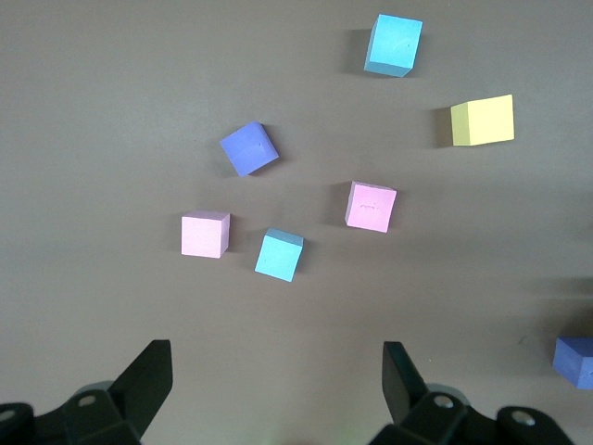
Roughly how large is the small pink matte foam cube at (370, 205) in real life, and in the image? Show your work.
Actual size ≈ 6.4 cm
Opposite edges: (366, 228), (374, 185)
Size in the image = √((374 − 366)² + (228 − 185)²) = 44 px
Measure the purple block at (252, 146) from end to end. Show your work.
Actual size ≈ 6.3 cm
Opposite edges: (230, 159), (268, 137)
Size in the image = √((268 − 230)² + (159 − 137)²) = 44 px
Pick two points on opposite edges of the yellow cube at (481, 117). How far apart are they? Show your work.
Actual size ≈ 5.9 cm
Opposite edges: (479, 100), (486, 143)
Size in the image = √((486 − 479)² + (143 − 100)²) = 44 px
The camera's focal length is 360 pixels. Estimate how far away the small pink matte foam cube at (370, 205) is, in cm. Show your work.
Distance = focal length × actual size ÷ size in the image = 360 × 6.4 ÷ 44 = 52.4 cm
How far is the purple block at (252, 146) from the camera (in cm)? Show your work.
Distance = focal length × actual size ÷ size in the image = 360 × 6.3 ÷ 44 = 51.5 cm
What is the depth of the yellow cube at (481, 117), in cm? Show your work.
Distance = focal length × actual size ÷ size in the image = 360 × 5.9 ÷ 44 = 48.3 cm
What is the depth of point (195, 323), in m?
0.644
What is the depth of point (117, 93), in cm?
56.6
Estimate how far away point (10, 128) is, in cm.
58.3
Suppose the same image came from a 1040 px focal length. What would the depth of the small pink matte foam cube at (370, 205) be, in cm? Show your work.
Distance = focal length × actual size ÷ size in the image = 1040 × 6.4 ÷ 44 = 151.3 cm
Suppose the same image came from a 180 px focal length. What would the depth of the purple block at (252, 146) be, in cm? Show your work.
Distance = focal length × actual size ÷ size in the image = 180 × 6.3 ÷ 44 = 25.8 cm
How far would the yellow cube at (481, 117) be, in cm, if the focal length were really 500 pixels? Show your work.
Distance = focal length × actual size ÷ size in the image = 500 × 5.9 ÷ 44 = 67.0 cm
